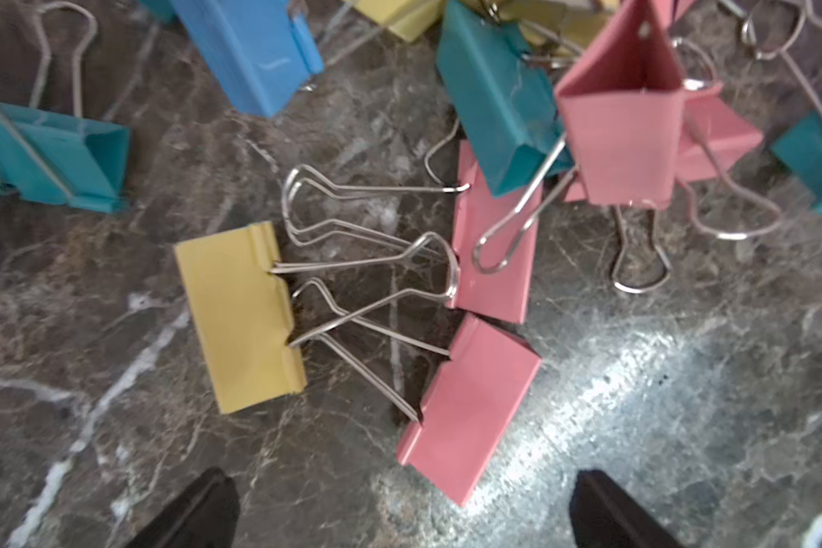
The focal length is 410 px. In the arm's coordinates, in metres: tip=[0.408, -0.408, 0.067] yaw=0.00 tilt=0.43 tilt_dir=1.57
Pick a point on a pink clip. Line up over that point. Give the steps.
Pink clip: pixel (470, 407)
Where the gripper would land: (403, 418)
Error right in the image ≈ 0.021 m
Error up in the image ≈ 0.005 m
Image right, in the arm's axes = (cos(yaw), sin(yaw)) = (cos(0.00), sin(0.00)) = (1.000, 0.000)
Image up, in the arm's axes = (-sin(yaw), cos(yaw)) = (0.000, 1.000)
Move = error right * image right + error up * image up = 0.021 * (1.000, 0.000) + 0.005 * (0.000, 1.000) = (0.021, 0.005) m
Goal = tip + move = (0.408, -0.408) + (0.021, 0.005) = (0.429, -0.403) m
Distance to move = sqrt(0.021^2 + 0.005^2) = 0.022 m
Lined up already (within 0.02 m)? 0.022 >= 0.02, so no
